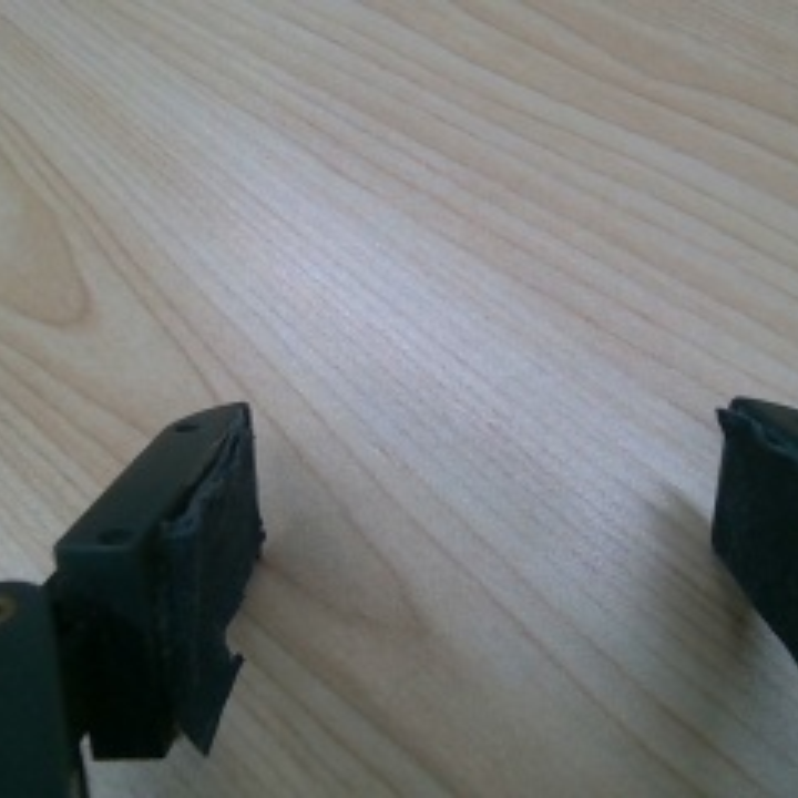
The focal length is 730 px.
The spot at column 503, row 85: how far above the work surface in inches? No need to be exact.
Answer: ~0 in
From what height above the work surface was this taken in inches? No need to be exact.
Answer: ~4 in
